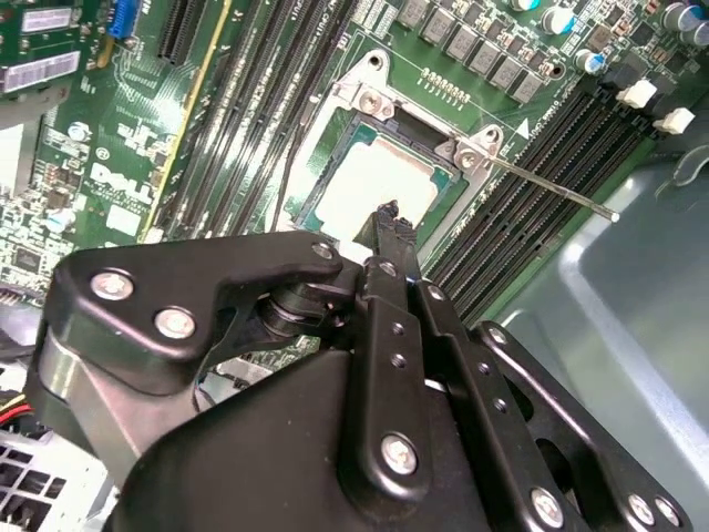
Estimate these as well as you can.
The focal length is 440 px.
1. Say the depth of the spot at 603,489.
Approx. 0.085 meters
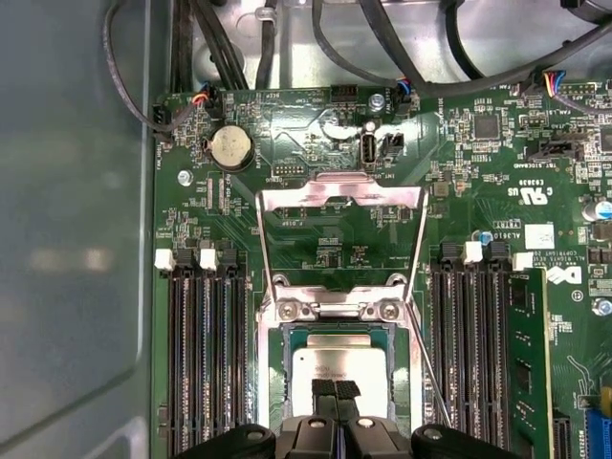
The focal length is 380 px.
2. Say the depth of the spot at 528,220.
Approx. 0.176 meters
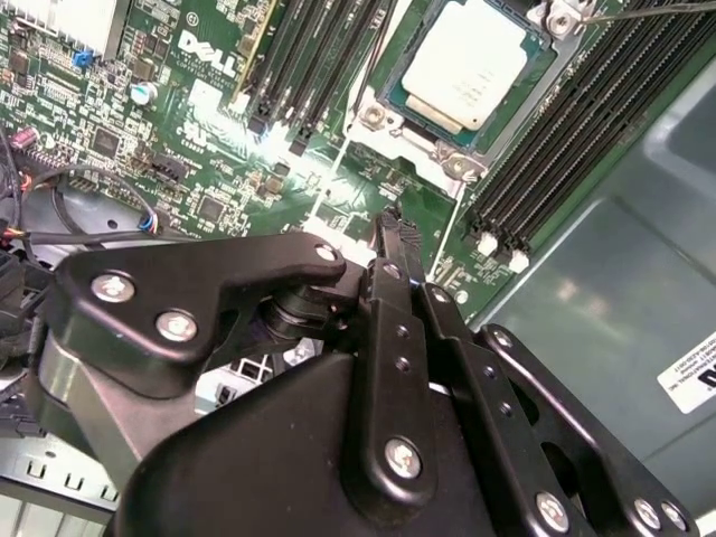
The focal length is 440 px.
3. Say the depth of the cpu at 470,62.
Approx. 0.185 meters
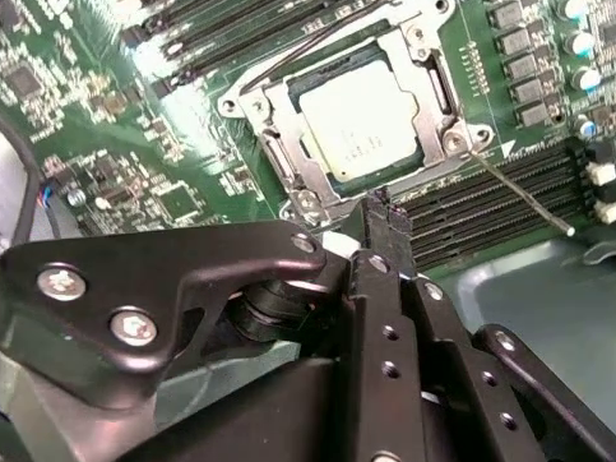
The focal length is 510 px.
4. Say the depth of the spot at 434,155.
Approx. 0.215 meters
